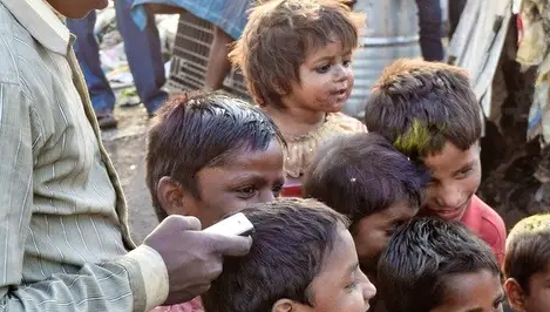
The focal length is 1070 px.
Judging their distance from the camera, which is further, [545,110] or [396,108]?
[545,110]

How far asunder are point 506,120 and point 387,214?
3694 mm

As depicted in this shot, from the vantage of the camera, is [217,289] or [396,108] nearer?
[217,289]

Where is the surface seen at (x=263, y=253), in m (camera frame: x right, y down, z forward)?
(-0.02, 0.20, 2.18)

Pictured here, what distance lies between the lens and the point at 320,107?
3.51 meters

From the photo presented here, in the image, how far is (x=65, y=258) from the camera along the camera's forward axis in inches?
68.9

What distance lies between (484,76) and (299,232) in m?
4.14

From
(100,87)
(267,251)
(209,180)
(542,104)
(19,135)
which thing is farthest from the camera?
(100,87)

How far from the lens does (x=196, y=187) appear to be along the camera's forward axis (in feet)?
8.78

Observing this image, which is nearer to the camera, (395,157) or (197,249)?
(197,249)

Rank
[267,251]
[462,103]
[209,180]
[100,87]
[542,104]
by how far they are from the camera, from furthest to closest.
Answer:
[100,87]
[542,104]
[462,103]
[209,180]
[267,251]

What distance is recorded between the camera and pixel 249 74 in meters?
3.62

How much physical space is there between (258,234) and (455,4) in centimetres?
518

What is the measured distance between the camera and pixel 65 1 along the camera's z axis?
1790 millimetres

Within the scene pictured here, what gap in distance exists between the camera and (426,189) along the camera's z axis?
122 inches

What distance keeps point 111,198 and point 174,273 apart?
9.0 inches

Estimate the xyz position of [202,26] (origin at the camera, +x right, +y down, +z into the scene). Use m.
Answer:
(-0.47, -0.84, 6.99)

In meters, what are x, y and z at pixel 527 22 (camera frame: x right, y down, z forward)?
(1.30, -0.69, 5.51)

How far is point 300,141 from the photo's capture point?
137 inches

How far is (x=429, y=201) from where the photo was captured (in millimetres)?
3126

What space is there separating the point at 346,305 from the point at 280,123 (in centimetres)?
141

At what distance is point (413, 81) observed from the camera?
3.27m

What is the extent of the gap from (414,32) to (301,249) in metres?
5.17
